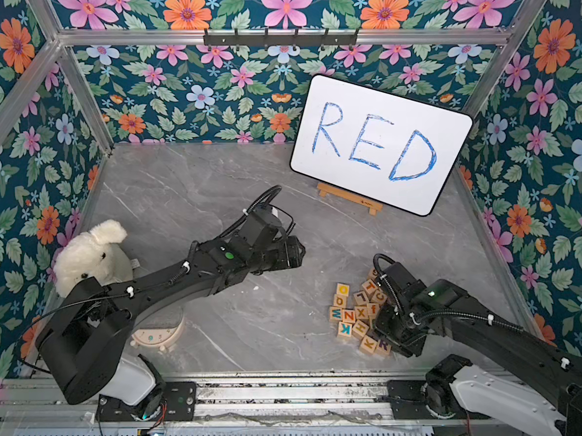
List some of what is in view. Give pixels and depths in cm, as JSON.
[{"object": "white whiteboard with RED", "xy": [405, 164], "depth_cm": 95.1}]
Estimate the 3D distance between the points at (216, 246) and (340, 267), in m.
0.44
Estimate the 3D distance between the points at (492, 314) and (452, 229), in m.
0.52
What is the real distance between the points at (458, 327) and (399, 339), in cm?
19.3
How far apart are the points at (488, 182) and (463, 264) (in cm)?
29.1
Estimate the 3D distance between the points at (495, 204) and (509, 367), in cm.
67.1
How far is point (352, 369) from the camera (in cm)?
80.6
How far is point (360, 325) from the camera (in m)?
0.83
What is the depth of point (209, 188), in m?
1.11
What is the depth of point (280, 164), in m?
1.18
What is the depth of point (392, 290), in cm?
68.9
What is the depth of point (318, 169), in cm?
109.5
